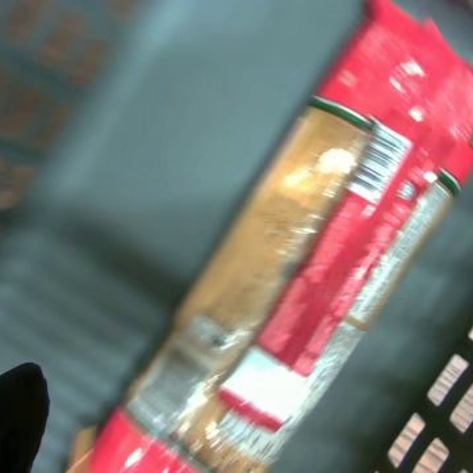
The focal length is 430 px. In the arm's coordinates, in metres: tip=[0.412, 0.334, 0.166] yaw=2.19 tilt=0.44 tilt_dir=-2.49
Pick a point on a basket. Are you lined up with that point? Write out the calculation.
Basket: pixel (142, 96)
Where the gripper would land: (266, 305)
Error right in the picture: about -0.070 m
Error up in the picture: about 0.107 m
Picture right, in the arm's axes = (cos(yaw), sin(yaw)) = (cos(2.19), sin(2.19)) = (-0.580, 0.814)
Picture up, in the arm's axes = (-sin(yaw), cos(yaw)) = (-0.814, -0.580)
Move = error right * picture right + error up * picture up = -0.070 * (-0.580, 0.814) + 0.107 * (-0.814, -0.580) = (-0.046, -0.119) m
New position = tip + move = (0.412, 0.334) + (-0.046, -0.119) = (0.366, 0.215) m
Length of the move = sqrt((-0.046)^2 + (-0.119)^2) = 0.128 m
Lined up (within 0.02 m)? 0.128 >= 0.02, so no
